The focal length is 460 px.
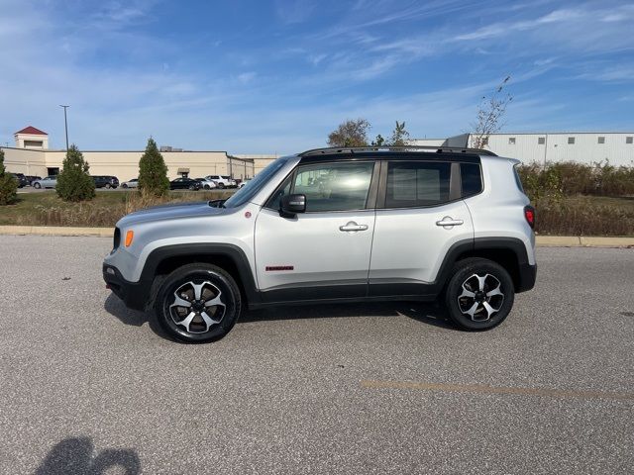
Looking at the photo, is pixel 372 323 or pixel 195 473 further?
pixel 372 323

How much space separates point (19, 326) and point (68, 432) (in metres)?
2.48

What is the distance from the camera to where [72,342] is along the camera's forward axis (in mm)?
4434

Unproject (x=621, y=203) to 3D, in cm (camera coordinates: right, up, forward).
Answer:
(1356, 152, 2050)

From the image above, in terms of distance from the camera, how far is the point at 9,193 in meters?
20.0

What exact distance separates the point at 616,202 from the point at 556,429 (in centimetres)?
2201

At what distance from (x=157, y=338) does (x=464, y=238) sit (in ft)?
10.5

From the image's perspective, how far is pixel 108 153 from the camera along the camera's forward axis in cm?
7338

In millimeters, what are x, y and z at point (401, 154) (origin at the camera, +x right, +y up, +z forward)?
(864, 844, 4699)

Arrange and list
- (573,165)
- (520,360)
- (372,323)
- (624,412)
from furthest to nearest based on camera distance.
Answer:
1. (573,165)
2. (372,323)
3. (520,360)
4. (624,412)

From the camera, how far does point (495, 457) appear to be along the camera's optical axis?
8.96 feet

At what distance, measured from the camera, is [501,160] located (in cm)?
494

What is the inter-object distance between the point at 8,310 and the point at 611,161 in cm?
6481

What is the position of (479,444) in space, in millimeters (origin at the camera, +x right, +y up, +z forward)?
(1011, -1288, 2857)

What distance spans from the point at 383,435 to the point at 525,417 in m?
1.03

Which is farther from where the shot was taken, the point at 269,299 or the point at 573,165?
the point at 573,165

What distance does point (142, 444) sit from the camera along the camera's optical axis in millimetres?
2836

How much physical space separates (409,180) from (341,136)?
3879 cm

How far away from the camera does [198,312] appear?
437 centimetres

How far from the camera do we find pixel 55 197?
23359 millimetres

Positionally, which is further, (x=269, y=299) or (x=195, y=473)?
(x=269, y=299)

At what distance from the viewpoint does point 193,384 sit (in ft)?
11.9

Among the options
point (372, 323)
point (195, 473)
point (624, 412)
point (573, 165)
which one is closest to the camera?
point (195, 473)
